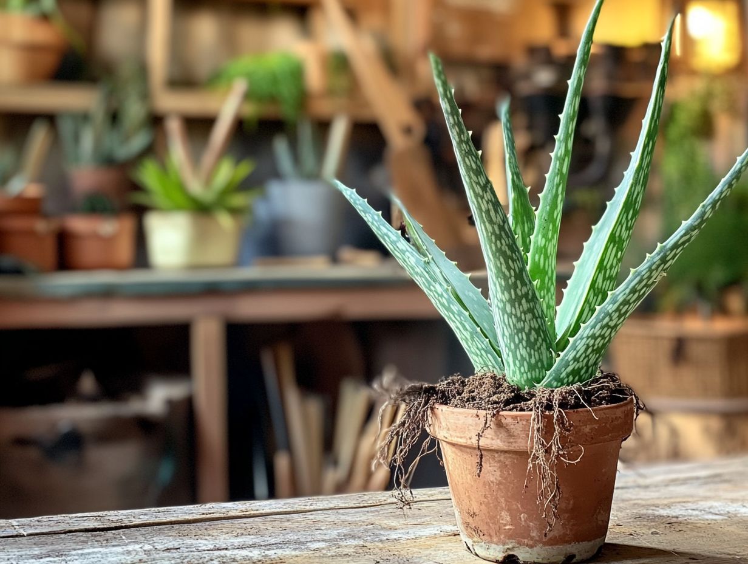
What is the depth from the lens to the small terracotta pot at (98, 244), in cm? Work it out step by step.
Edge pixels: (63, 241), (136, 241)
Physical size parallel to the image plane ~ 18.4 cm
Size in the image = 136 - 63 = 73 px
Focal length ~ 890 px
Distance from the camera = focal length * physical size / size in the image = 890 * 18.4 / 73 = 224.3 cm
